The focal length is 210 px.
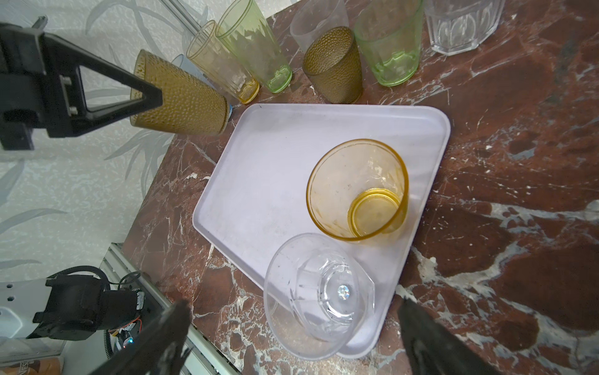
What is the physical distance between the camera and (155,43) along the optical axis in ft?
2.254

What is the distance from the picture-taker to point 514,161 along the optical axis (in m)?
0.196

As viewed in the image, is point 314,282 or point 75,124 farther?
point 314,282

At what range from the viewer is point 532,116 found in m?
0.201

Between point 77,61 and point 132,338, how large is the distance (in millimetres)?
456

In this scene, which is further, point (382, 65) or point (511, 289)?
point (382, 65)

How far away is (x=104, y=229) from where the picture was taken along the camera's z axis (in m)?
0.636

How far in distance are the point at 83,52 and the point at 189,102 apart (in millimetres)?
94

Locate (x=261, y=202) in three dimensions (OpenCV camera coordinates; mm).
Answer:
(-52, 21, 355)

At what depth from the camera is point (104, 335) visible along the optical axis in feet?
1.445

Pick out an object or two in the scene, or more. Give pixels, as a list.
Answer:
- short clear tumbler (319, 292)

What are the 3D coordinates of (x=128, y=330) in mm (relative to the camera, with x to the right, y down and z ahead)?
(-319, 256, 410)

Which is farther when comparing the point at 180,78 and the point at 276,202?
the point at 276,202

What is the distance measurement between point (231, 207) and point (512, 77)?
1.350ft

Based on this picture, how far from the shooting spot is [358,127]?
0.990 ft

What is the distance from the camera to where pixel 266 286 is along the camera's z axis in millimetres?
186

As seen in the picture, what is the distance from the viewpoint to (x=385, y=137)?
273 millimetres

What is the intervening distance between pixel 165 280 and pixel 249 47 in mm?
446
